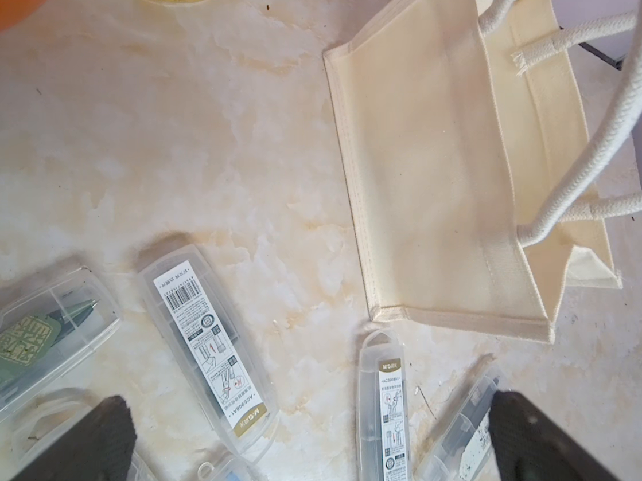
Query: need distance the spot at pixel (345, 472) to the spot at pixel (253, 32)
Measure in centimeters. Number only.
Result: 34.1
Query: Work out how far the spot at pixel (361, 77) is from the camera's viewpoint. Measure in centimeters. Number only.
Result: 32.6
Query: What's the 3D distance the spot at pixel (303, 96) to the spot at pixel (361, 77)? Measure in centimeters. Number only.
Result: 5.3
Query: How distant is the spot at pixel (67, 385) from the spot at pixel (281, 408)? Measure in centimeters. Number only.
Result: 14.0
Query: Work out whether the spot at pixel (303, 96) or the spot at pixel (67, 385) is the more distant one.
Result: spot at pixel (303, 96)
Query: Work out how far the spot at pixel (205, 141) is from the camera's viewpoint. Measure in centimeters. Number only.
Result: 28.1
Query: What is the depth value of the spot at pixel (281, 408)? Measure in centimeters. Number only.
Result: 29.2
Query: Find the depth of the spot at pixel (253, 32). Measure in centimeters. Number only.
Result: 31.2
